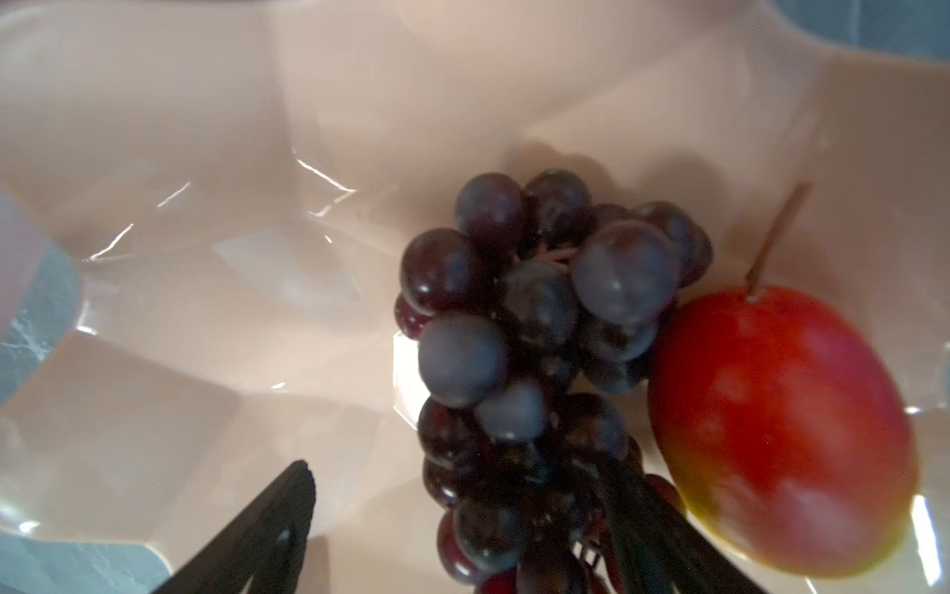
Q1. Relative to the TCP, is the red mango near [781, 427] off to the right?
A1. yep

